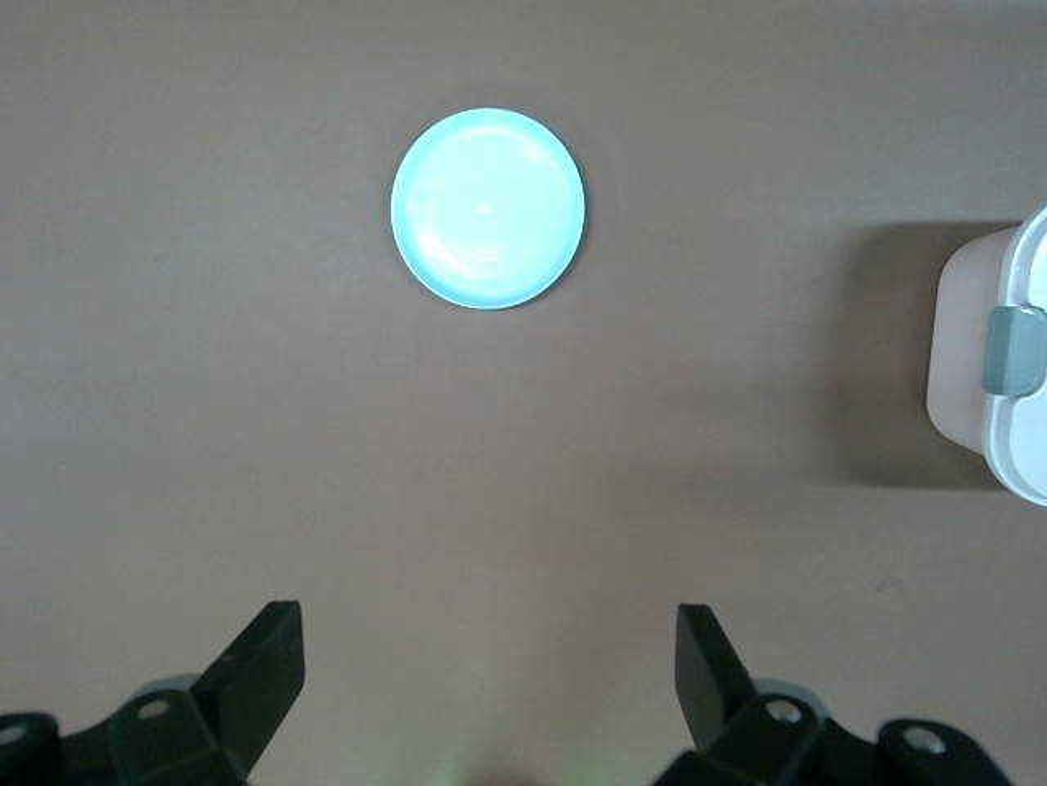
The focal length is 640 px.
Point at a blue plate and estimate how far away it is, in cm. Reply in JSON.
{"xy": [488, 197], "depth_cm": 61.0}
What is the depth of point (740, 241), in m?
0.606
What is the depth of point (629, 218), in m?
0.610
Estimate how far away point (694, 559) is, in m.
0.656
